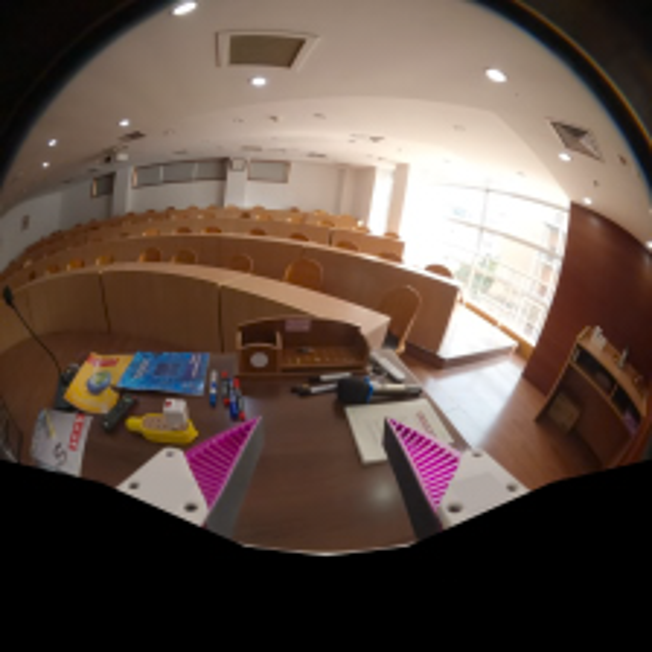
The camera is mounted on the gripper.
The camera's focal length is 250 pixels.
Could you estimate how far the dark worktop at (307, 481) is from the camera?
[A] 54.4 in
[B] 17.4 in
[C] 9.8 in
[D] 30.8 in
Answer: [B]
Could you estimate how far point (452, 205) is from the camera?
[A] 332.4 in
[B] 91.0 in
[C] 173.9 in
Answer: [C]
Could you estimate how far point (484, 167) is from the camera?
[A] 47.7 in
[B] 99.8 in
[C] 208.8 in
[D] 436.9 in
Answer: [B]
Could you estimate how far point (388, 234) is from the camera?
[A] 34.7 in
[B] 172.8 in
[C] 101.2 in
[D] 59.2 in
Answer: [B]
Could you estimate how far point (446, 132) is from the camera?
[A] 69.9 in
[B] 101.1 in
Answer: [A]
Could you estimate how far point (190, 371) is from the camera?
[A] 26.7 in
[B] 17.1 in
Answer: [A]
